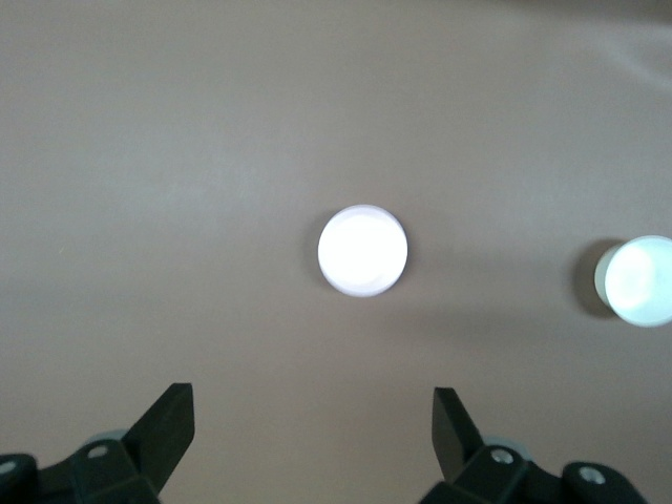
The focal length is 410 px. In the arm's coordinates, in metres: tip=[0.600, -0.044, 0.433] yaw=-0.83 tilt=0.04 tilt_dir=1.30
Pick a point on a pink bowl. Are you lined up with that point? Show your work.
Pink bowl: at (362, 251)
Spot straight below the gripper: (339, 286)
Error right in the image ≈ 0.033 m
Error up in the image ≈ 0.047 m
Image right, in the arm's axes = (cos(yaw), sin(yaw)) = (cos(-0.83), sin(-0.83)) = (0.675, -0.738)
Image up, in the arm's axes = (-sin(yaw), cos(yaw)) = (0.738, 0.675)
Move = error right × image right + error up × image up = 0.033 × (0.675, -0.738) + 0.047 × (0.738, 0.675) = (0.057, 0.007) m
Goal = tip + move = (0.600, -0.044) + (0.057, 0.007) = (0.657, -0.037) m
Distance to move = √(0.057² + 0.007²) = 0.057 m
Lined up (within 0.02 m)? 0.057 ≥ 0.02, so no
